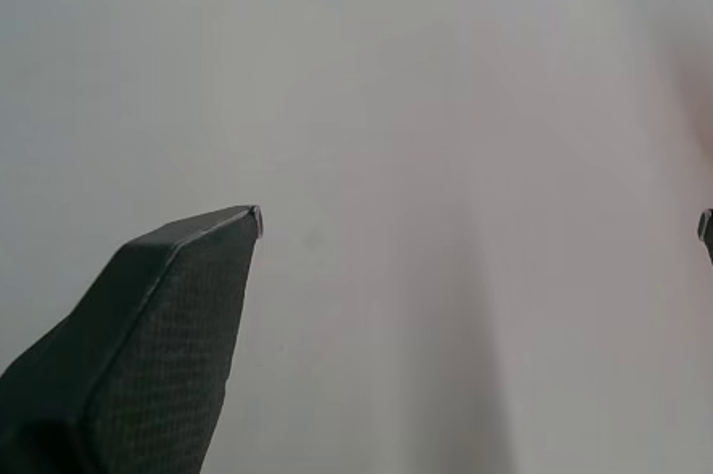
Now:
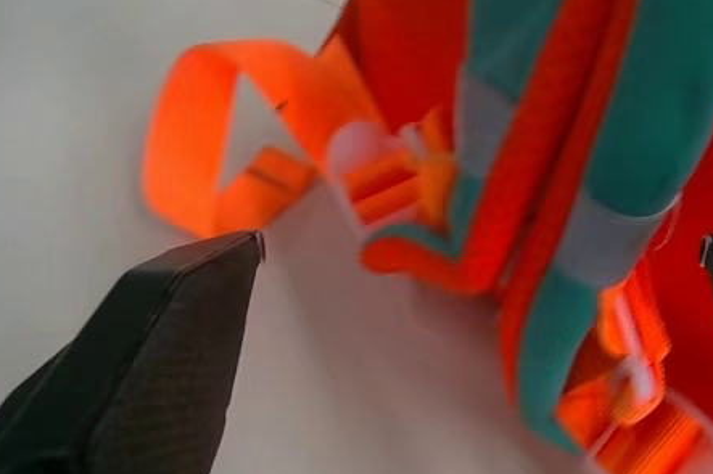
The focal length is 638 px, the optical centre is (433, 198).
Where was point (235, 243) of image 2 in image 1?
on the gripper
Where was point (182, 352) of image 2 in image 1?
on the gripper
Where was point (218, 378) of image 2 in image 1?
on the gripper
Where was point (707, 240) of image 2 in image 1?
on the gripper
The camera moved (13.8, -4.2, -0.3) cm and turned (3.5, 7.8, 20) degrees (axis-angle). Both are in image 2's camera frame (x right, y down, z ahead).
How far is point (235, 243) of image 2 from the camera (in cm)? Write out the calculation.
Same point in image 1: it moves with the camera, so can't triangulate
Estimated depth ~ 9.4 cm
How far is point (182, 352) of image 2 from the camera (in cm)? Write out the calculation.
Same point in image 1: it moves with the camera, so can't triangulate
Estimated depth ~ 7.1 cm
